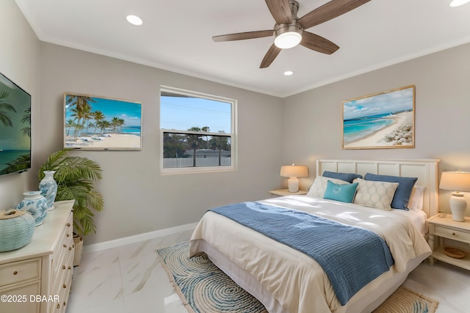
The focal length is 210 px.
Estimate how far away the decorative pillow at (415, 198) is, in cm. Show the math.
Edges: (418, 185), (415, 210)
True size ≈ 31.4 cm
Apparent size = sqrt((418 - 415)^2 + (210 - 185)^2) = 25 px
Depth = focal length * true size / apparent size = 210 * 31.4 / 25 = 263.8 cm
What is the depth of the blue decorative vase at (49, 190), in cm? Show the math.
Edges: (48, 170), (48, 210)
True size ≈ 36.2 cm
Apparent size = 210 - 170 = 40 px
Depth = focal length * true size / apparent size = 210 * 36.2 / 40 = 190.1 cm
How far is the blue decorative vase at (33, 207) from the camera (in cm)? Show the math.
Edges: (23, 194), (46, 216)
True size ≈ 23.0 cm
Apparent size = sqrt((46 - 23)^2 + (216 - 194)^2) = 32 px
Depth = focal length * true size / apparent size = 210 * 23.0 / 32 = 150.9 cm
